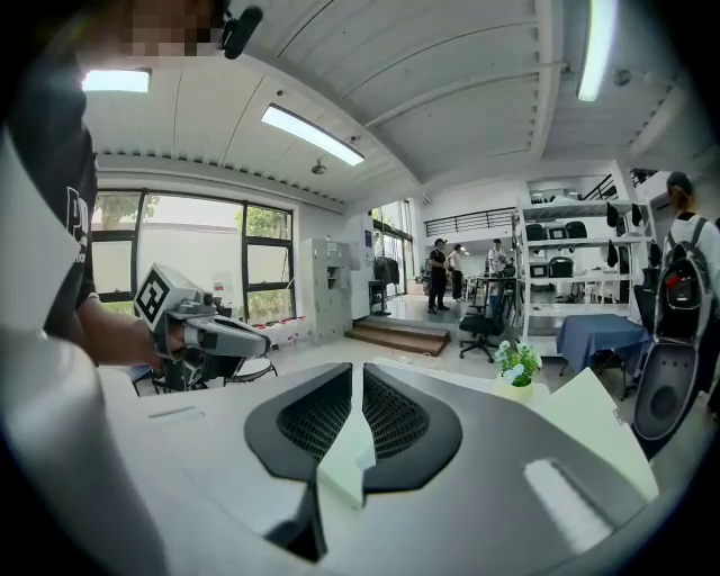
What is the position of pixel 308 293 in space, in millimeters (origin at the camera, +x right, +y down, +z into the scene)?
(-907, 197, 2908)

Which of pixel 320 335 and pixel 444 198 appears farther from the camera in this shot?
pixel 444 198

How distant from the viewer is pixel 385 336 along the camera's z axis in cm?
286.4

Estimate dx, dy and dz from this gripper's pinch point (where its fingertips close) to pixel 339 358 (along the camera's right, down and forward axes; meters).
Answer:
(-0.305, 1.067, 2.248)

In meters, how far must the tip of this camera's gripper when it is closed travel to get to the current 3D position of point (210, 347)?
0.182

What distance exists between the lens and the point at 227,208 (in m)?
2.363

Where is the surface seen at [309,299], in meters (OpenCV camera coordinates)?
(-0.884, 0.314, 2.895)

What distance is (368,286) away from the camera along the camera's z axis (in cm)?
398.4

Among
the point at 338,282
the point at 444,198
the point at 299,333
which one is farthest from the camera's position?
the point at 444,198

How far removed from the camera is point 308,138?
135.0 cm

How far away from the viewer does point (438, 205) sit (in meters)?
5.480

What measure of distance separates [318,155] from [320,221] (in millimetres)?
1503

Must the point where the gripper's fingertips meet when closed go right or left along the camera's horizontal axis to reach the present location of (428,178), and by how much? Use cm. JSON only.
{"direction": "right", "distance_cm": 117.6}

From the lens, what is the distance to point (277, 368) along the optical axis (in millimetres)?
2004

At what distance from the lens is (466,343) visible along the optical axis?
2332 millimetres

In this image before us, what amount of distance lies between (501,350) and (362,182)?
3.301 metres

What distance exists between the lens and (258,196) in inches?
97.47

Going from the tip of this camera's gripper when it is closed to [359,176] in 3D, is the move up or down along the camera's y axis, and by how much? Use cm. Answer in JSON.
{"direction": "up", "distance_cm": 190.6}

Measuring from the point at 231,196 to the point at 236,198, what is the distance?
12.1 centimetres

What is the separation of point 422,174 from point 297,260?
279.5cm

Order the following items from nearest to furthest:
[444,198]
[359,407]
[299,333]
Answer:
[359,407]
[299,333]
[444,198]

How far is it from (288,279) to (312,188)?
73.43 inches

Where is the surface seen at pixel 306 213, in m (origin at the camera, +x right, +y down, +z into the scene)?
(-1.086, -1.383, 3.208)

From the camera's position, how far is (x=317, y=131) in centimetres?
126.7

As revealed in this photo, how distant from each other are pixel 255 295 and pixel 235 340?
312.3cm

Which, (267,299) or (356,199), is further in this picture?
(356,199)

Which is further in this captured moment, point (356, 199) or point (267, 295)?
point (356, 199)
